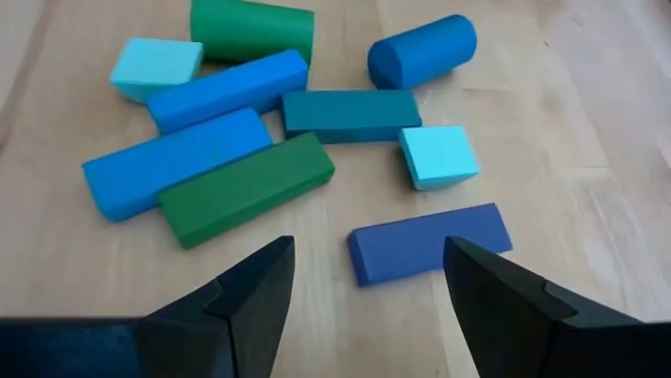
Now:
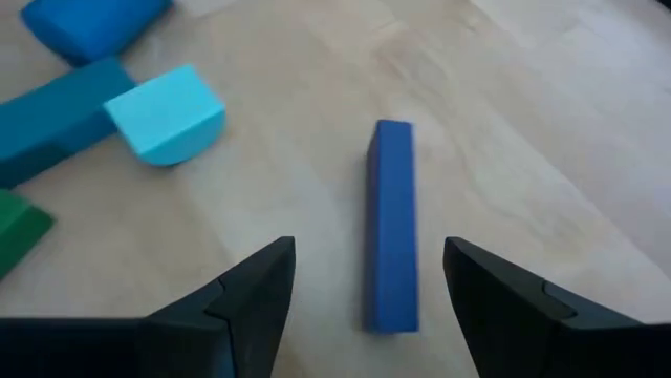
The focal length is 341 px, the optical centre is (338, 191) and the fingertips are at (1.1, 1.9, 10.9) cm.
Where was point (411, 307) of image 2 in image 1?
out of view
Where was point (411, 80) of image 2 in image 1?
[604, 222]
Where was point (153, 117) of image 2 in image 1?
[432, 155]
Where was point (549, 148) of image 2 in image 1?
out of view
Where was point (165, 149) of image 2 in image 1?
[430, 182]
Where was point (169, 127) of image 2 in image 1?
[440, 169]
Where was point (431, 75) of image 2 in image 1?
[621, 226]
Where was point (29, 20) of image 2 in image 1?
[377, 46]
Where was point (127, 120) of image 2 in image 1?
[415, 148]
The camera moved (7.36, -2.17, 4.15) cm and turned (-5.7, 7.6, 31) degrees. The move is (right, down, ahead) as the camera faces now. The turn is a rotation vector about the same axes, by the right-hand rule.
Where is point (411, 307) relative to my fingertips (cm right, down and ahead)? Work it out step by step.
Same point in image 1: out of view, so can't triangulate
Depth ≈ 10.5 cm
Right of the camera = (x − centre x) × depth / focal length = (411 − 338) × 10.5 / 341 = 2.2 cm
Down from the camera = (y − centre y) × depth / focal length = (307 − 191) × 10.5 / 341 = 3.6 cm
From the fingertips = (right, down, depth) − fingertips = (2.2, 3.6, 10.5) − (1.1, 1.9, 10.9) = (1.1, 1.7, -0.4) cm
Between the fingers? maybe
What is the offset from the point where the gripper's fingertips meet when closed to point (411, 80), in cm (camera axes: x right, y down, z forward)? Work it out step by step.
Same point in image 1: (604, 222)
Lens distortion: small
With the camera's turn undone = (604, 222) rotated by (5.7, -7.6, -31) degrees = (514, 68)
Shift in x = 514 − 411 = 103 px
Pixels from centre = 514 − 338 = 176 px
Depth = (focal length × move right − pixels from centre × move ahead) / shift = (341 × 7.36 − 176 × 4.15) / 103 = (2509.76 − 730.4) / 103 = 1779.36 / 103 = 17.3 cm
Right of the camera = (x − centre x) × depth / focal length = (411 − 338) × 17.3 / 341 = 3.7 cm
Down from the camera = (y − centre y) × depth / focal length = (80 − 191) × 17.3 / 341 = -5.6 cm
From the fingertips = (right, down, depth) − fingertips = (3.7, -5.6, 17.3) − (1.1, 1.9, 10.9) = (2.6, -7.5, 6.4) cm
Between the fingers? no
